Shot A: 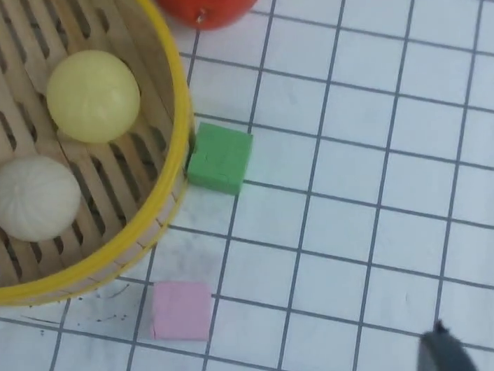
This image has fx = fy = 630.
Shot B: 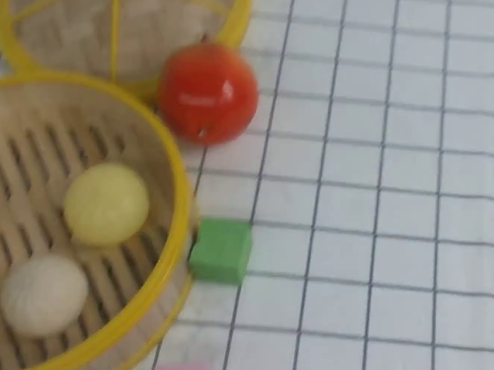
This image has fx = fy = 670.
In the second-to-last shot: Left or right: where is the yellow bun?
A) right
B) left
B)
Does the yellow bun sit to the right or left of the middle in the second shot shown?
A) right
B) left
B)
